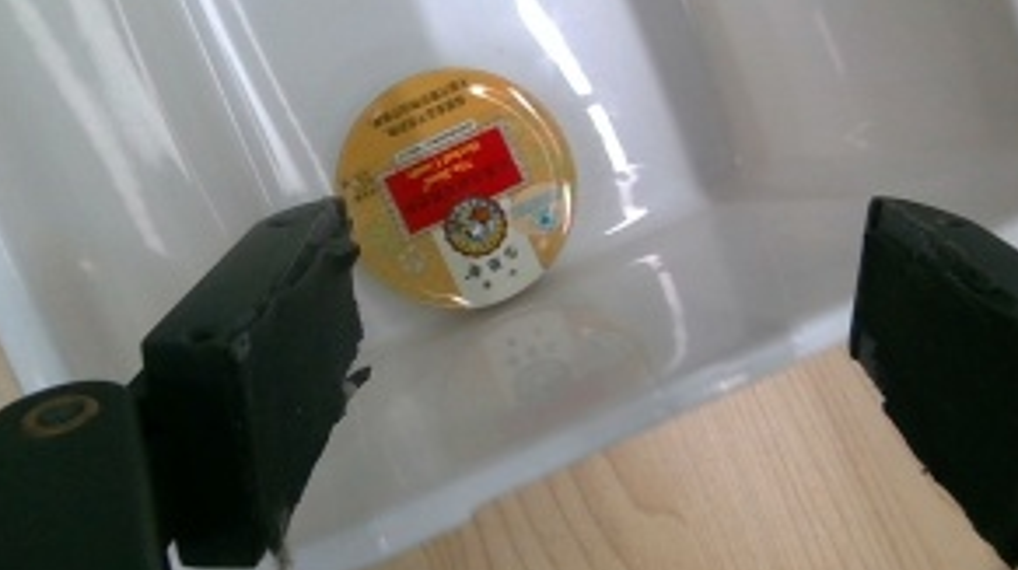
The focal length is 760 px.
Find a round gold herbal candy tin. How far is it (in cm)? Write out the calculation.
Pixel: (456, 159)
Endpoints: (426, 76), (494, 304)
Apparent size = sqrt((494 - 426)^2 + (304 - 76)^2) = 238 px
Physical size: about 7.0 cm
Distance from the camera = focal length * physical size / apparent size = 760 * 7.0 / 238 = 22.4 cm
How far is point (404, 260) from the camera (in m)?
0.23
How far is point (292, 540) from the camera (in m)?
0.12
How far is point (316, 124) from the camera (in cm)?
23.9
